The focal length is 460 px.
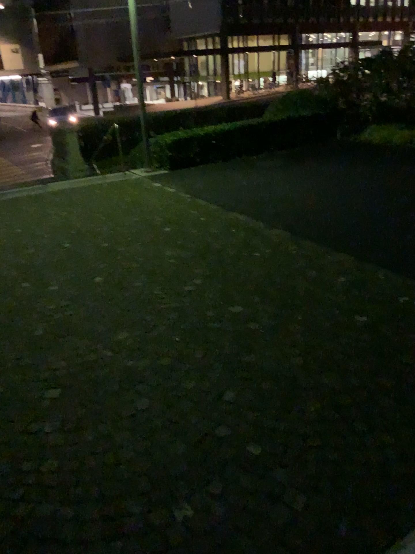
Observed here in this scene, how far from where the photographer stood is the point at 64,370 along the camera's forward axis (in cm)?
308

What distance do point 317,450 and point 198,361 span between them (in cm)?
105

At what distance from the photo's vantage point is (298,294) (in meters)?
3.86

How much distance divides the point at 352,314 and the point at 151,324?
1543 millimetres

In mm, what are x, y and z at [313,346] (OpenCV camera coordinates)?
(726, 511, 3131)

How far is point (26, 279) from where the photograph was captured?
4570 mm

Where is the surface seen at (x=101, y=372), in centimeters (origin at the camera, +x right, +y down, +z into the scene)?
(-69, 67, 304)

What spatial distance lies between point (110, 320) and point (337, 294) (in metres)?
1.87

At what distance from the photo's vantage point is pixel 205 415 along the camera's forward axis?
258cm

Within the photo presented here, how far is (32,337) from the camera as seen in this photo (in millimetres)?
3508

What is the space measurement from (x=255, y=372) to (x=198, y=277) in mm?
1571

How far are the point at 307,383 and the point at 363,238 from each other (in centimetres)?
260

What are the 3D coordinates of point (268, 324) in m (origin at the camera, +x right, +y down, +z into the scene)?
(0.46, 0.40, 3.45)

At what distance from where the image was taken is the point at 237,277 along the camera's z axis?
4.27m

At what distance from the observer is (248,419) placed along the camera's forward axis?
252cm

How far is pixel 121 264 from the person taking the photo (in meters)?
4.77

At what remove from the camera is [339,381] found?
2764mm
